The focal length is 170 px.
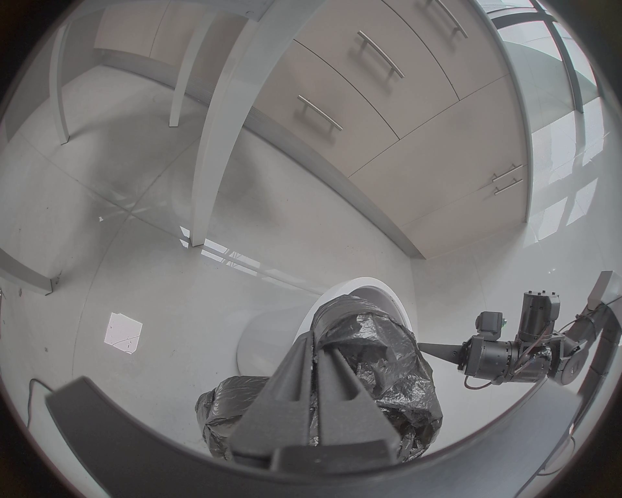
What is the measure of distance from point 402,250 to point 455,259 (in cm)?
33.6

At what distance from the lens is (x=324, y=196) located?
2.106 feet

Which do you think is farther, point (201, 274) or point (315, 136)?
point (315, 136)

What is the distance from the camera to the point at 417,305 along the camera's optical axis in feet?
2.901

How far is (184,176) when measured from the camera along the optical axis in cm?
31.9

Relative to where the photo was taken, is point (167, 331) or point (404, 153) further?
point (404, 153)

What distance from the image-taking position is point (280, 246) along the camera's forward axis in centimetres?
43.4

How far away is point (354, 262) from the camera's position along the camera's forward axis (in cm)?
61.7

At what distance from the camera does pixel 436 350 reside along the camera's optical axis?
0.593ft

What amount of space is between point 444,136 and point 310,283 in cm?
60.4

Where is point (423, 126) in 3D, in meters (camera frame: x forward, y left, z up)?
(0.364, -0.331, 0.361)

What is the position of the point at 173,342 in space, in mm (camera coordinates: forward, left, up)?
(215, 238, -161)

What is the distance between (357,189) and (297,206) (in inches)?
12.06

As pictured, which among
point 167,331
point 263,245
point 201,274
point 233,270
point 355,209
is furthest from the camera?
point 355,209

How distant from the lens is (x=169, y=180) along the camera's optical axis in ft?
0.960

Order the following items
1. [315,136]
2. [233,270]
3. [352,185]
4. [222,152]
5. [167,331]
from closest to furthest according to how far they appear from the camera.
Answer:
[222,152] → [167,331] → [233,270] → [315,136] → [352,185]

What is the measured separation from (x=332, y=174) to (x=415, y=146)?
0.325 metres

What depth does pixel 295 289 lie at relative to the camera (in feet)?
1.373

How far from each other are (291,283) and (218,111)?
1.228 ft

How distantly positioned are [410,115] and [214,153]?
0.516 metres

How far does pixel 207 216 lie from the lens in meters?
0.221

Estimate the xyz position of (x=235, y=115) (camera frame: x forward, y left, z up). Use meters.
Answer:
(0.104, 0.060, 0.108)

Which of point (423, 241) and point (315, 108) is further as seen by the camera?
point (423, 241)
